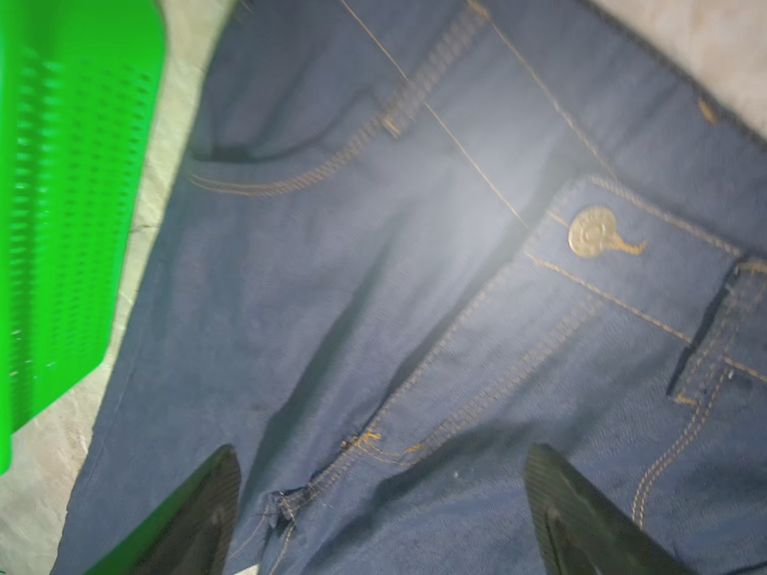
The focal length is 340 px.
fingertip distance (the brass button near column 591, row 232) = 13.0 centimetres
